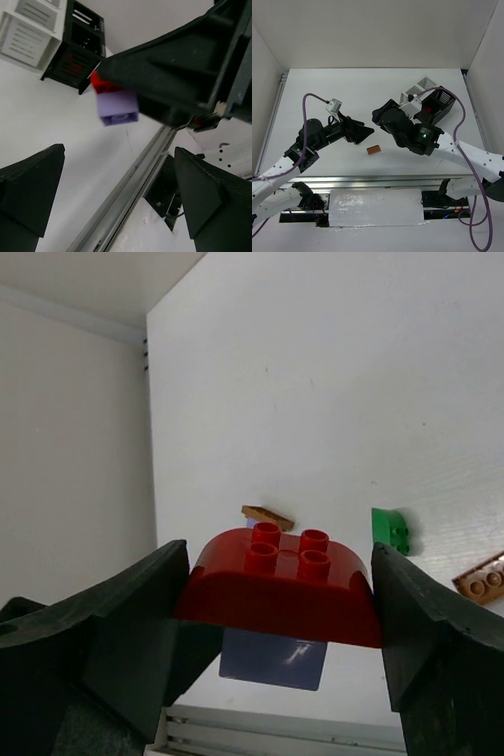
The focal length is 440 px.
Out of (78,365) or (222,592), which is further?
(78,365)

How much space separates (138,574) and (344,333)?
0.453m

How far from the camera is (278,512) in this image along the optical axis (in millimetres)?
547

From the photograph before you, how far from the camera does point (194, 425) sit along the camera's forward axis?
705 millimetres

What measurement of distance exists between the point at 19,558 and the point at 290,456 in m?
0.438

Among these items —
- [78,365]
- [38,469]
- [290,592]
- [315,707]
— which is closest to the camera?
[290,592]

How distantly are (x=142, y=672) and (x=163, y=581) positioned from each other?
0.025m

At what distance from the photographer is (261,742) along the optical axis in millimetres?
548

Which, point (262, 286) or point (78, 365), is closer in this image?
point (262, 286)

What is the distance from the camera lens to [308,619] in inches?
4.78

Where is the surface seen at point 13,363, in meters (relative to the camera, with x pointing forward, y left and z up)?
(0.751, 0.387, 0.230)

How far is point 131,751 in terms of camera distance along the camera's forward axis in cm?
10.3

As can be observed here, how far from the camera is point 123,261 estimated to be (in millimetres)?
722

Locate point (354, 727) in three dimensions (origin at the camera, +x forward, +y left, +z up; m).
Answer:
(0.446, -0.106, -0.231)

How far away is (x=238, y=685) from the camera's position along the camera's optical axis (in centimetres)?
58.1

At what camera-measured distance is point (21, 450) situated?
72.4cm

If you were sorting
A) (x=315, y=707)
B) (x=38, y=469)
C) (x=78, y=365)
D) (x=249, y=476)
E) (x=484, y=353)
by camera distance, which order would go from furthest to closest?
(x=78, y=365) → (x=38, y=469) → (x=249, y=476) → (x=315, y=707) → (x=484, y=353)

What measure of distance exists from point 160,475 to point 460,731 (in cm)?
73.3

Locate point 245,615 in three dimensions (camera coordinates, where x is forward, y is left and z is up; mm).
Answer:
(123, 1, -31)

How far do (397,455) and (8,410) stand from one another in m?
0.613

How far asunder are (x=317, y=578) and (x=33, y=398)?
761 millimetres

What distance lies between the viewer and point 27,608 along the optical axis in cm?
23.5

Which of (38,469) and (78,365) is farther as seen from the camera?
(78,365)
